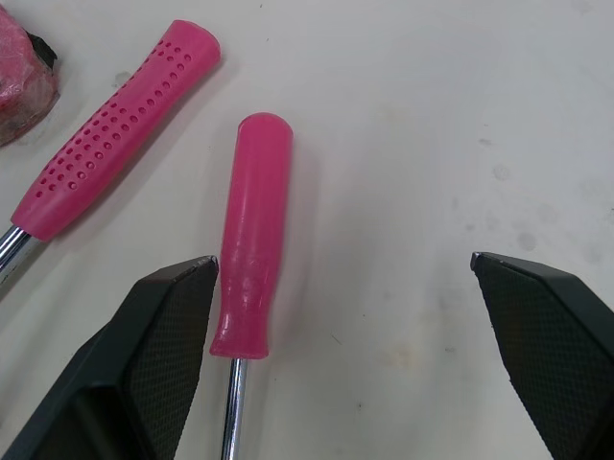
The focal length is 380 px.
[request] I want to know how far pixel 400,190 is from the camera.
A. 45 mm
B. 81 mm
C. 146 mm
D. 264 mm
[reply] C.
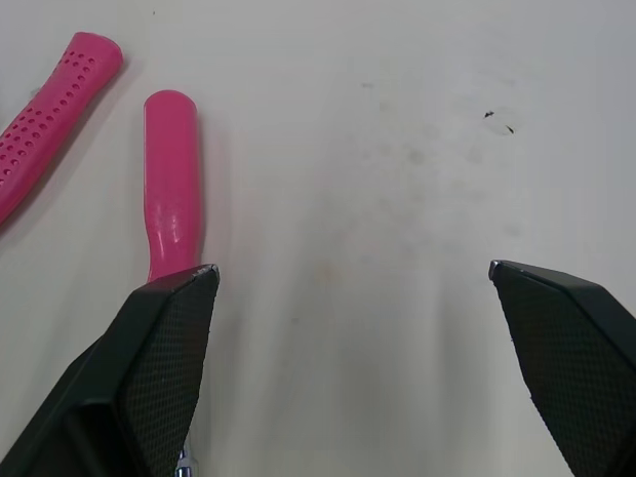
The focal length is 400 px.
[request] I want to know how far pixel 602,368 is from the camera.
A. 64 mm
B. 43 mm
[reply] A.
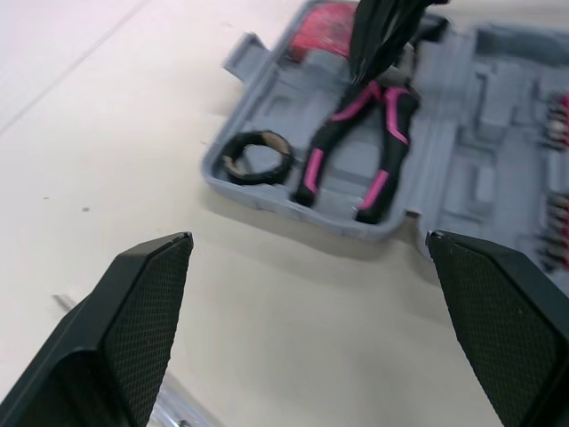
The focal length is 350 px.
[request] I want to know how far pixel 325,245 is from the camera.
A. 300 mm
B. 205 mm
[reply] B.
